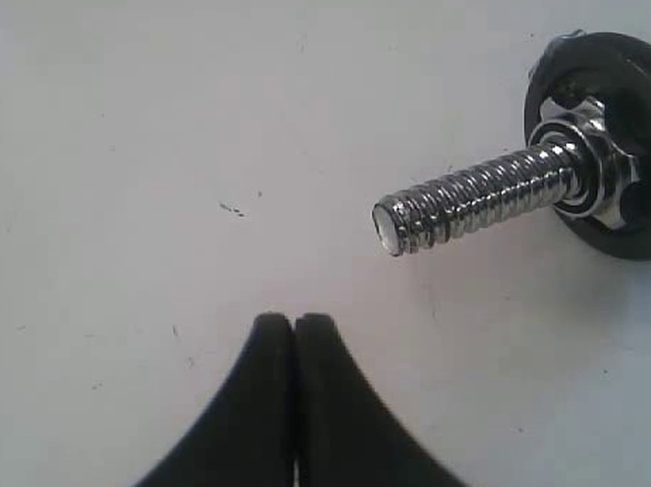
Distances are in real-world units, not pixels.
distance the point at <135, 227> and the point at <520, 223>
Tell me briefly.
It's about 17.5 centimeters.
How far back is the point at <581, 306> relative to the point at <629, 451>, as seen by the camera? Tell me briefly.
The point at <581, 306> is farther by 3.8 centimeters.
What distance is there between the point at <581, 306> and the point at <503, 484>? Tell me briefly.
I'd say 8.3 centimeters.
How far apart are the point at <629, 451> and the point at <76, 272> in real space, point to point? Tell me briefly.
Straight line: 22.4 centimeters.
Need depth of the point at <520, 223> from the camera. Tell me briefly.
Approximately 31.7 centimeters.
